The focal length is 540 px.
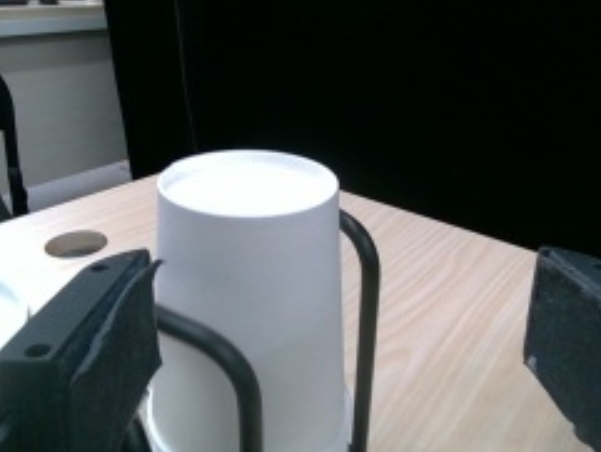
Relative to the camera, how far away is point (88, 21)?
1560 mm

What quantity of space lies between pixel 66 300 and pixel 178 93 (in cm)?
151.9

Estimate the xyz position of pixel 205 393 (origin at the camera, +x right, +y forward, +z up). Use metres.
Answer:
(-0.029, 0.163, -0.051)

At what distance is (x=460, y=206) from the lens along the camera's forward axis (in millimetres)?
1184

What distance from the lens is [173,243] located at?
0.152 m

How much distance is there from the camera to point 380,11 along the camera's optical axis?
1.163 metres

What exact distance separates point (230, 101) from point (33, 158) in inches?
23.49

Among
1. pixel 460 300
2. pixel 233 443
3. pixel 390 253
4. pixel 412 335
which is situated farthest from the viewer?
pixel 390 253

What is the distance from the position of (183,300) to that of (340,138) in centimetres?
120.6

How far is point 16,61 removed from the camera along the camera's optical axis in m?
1.440

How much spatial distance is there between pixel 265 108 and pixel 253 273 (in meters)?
1.341

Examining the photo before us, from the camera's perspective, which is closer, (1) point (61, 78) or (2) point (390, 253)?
(2) point (390, 253)

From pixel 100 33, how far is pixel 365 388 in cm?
165.1

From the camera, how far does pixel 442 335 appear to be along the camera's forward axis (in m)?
0.350

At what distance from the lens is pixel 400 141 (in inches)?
48.34

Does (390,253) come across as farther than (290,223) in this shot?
Yes

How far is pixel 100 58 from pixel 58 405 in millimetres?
1748

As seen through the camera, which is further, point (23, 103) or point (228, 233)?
point (23, 103)

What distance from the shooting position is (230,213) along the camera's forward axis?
143 mm

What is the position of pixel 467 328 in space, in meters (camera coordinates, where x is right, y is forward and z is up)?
(0.111, 0.359, -0.068)

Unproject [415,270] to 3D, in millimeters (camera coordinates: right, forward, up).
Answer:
(89, 424, -35)

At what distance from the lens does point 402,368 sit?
32.1 cm

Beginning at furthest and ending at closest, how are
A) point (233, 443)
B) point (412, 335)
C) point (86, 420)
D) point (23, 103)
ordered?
point (23, 103) > point (412, 335) > point (233, 443) > point (86, 420)
